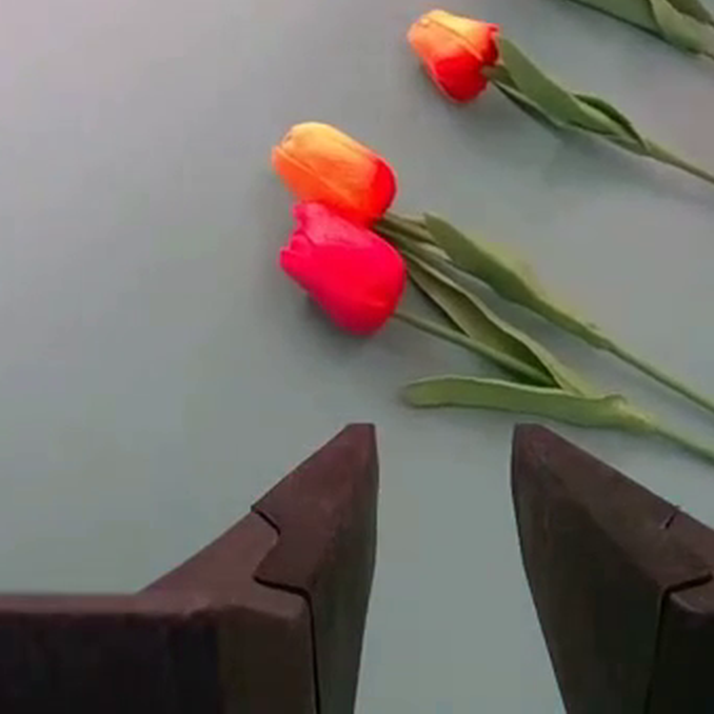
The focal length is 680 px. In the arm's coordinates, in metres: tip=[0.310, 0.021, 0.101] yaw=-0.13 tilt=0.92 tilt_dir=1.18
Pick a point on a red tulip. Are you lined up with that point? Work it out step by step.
Red tulip: at (340, 262)
Going straight down, the gripper lands at: (304, 585)
Gap right in the image ≈ -0.001 m
Gap up in the image ≈ 0.096 m
Image right, in the arm's axes = (cos(yaw), sin(yaw)) = (cos(-0.13), sin(-0.13)) = (0.992, -0.130)
Image up, in the arm's axes = (-sin(yaw), cos(yaw)) = (0.130, 0.992)
Move = gap right × image right + gap up × image up = -0.001 × (0.992, -0.130) + 0.096 × (0.130, 0.992) = (0.011, 0.095) m
Target = tip + move = (0.310, 0.021) + (0.011, 0.095) = (0.321, 0.116) m
Length of the move = √(0.011² + 0.095²) = 0.096 m
Lined up (within 0.02 m)? 0.096 ≥ 0.02, so no
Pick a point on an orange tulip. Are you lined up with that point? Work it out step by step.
Orange tulip: at (331, 169)
Going straight down, the gripper lands at: (304, 585)
Gap right in the image ≈ -0.007 m, after correcting for the viewing angle (in raw pixels, the point is right of the landing spot)
Gap up in the image ≈ 0.130 m
Image right, in the arm's axes = (cos(yaw), sin(yaw)) = (cos(-0.13), sin(-0.13)) = (0.992, -0.130)
Image up, in the arm's axes = (-sin(yaw), cos(yaw)) = (0.130, 0.992)
Move = gap right × image right + gap up × image up = -0.007 × (0.992, -0.130) + 0.130 × (0.130, 0.992) = (0.010, 0.130) m
Target = tip + move = (0.310, 0.021) + (0.010, 0.130) = (0.320, 0.151) m
Length of the move = √(0.010² + 0.130²) = 0.130 m
Lined up (within 0.02 m)? 0.130 ≥ 0.02, so no
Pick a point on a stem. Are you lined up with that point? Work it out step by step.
Stem: at (706, 451)
Going straight down, the gripper lands at: (304, 585)
Gap right in the image ≈ 0.159 m
Gap up in the image ≈ 0.059 m
Image right, in the arm's axes = (cos(yaw), sin(yaw)) = (cos(-0.13), sin(-0.13)) = (0.992, -0.130)
Image up, in the arm's axes = (-sin(yaw), cos(yaw)) = (0.130, 0.992)
Move = gap right × image right + gap up × image up = 0.159 × (0.992, -0.130) + 0.059 × (0.130, 0.992) = (0.165, 0.038) m
Target = tip + move = (0.310, 0.021) + (0.165, 0.038) = (0.475, 0.059) m
Length of the move = √(0.165² + 0.038²) = 0.169 m
Lined up (within 0.02 m)? 0.169 ≥ 0.02, so no
